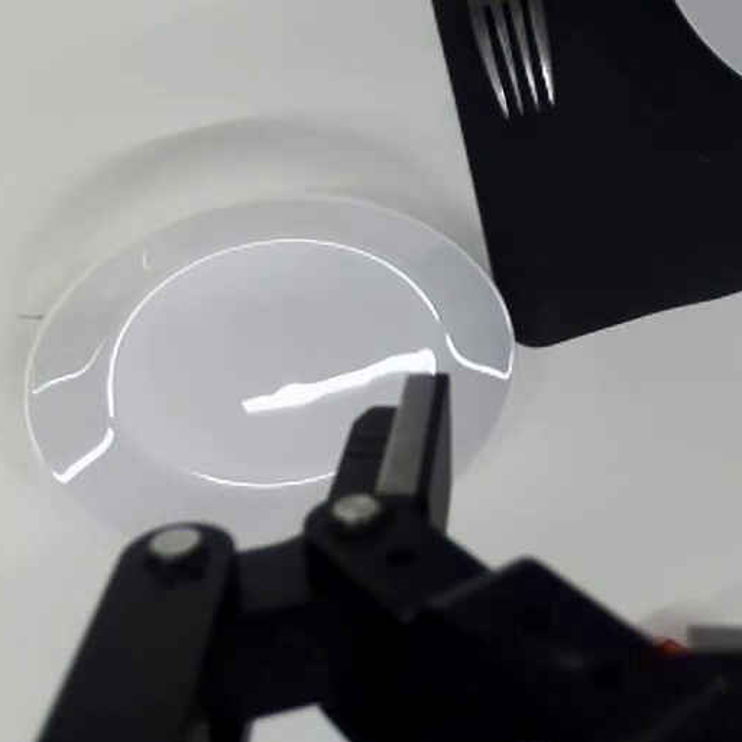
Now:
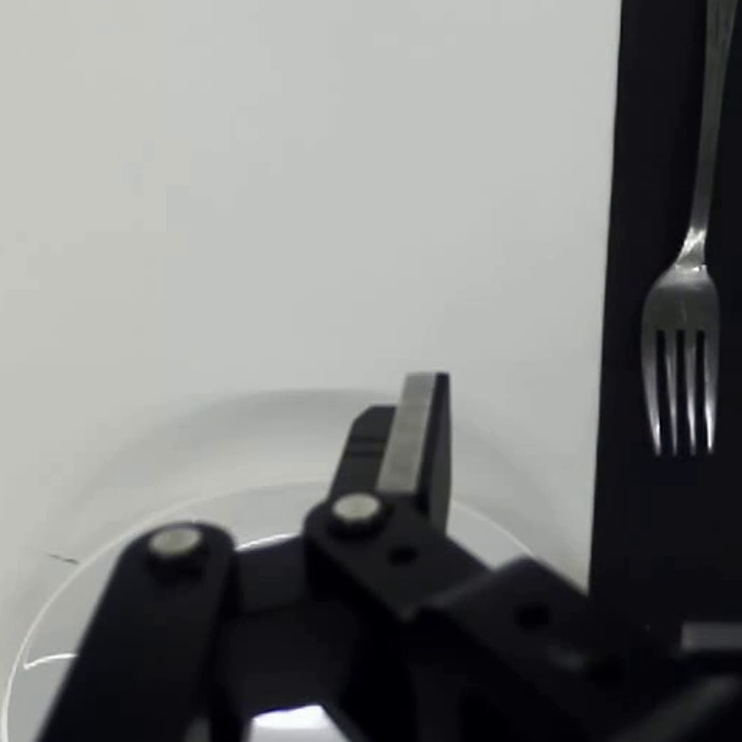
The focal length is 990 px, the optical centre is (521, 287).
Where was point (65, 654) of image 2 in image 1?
[63, 388]
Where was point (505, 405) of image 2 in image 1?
[364, 103]
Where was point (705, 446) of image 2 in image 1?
[547, 101]
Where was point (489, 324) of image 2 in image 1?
[327, 34]
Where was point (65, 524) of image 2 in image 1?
[20, 289]
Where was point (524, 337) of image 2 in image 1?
[362, 39]
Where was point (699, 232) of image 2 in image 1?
out of view
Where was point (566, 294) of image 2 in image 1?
out of view
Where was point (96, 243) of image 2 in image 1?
out of view
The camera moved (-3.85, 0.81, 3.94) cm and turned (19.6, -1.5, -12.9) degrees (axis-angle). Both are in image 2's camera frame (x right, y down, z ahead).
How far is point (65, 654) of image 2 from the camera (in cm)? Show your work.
Match in image 1: (63, 388)
Lens distortion: small
Without the rotation = (63, 388) rotated by (-19.6, 1.5, 12.9) degrees = (8, 635)
Disparity in x = 8 - 65 = -57 px
Pixels from centre = 8 - 521 = -513 px
Depth = (focal length · move right - pixels from centre · move ahead) / disparity = (990 · (-3.85) - (-513) · 3.94) / (-57) = (-3811.5 - (-2021.22)) / (-57) = -1790.28 / (-57) = 31.4 cm
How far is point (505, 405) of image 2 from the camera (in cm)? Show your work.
Match in image 1: (364, 103)
Lens distortion: small
Without the rotation = (364, 103) rotated by (-19.6, 1.5, 12.9) degrees = (398, 415)
Disparity in x = 398 - 505 = -107 px
Pixels from centre = 398 - 521 = -123 px
Depth = (focal length · move right - pixels from centre · move ahead) / disparity = (990 · (-3.85) - (-123) · 3.94) / (-107) = (-3811.5 - (-484.62)) / (-107) = -3326.88 / (-107) = 31.1 cm
